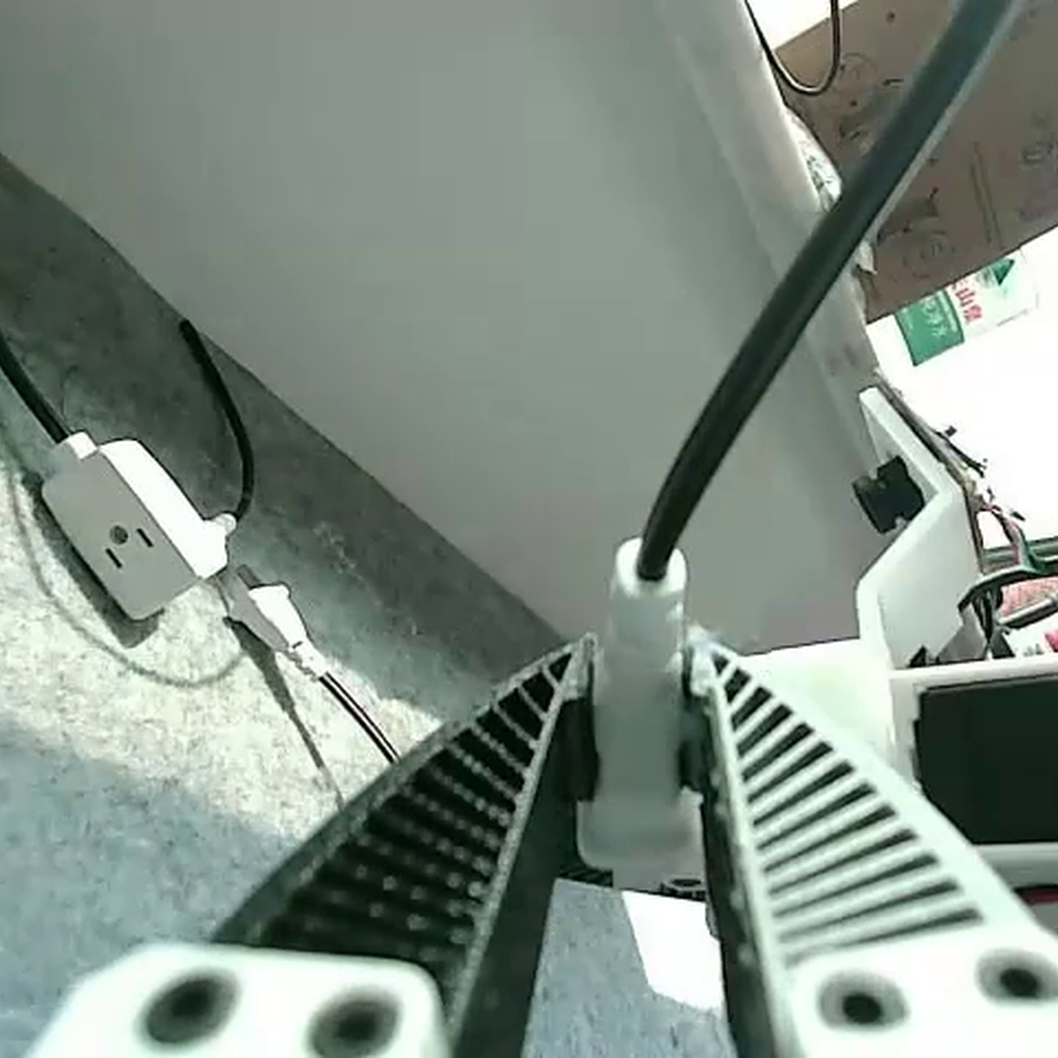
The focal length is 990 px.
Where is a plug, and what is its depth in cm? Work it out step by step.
Pixel: (120, 508)
Opposite edges: (71, 434), (193, 585)
Size in pixels = sqrt((193 - 71)**2 + (585 - 434)**2) = 194 px
Physical size ~ 6.2 cm
Depth = focal length * physical size / size in pixels = 990 * 6.2 / 194 = 31.6 cm
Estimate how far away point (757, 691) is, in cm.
12.0
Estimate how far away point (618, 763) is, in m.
0.131
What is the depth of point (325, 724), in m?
0.410
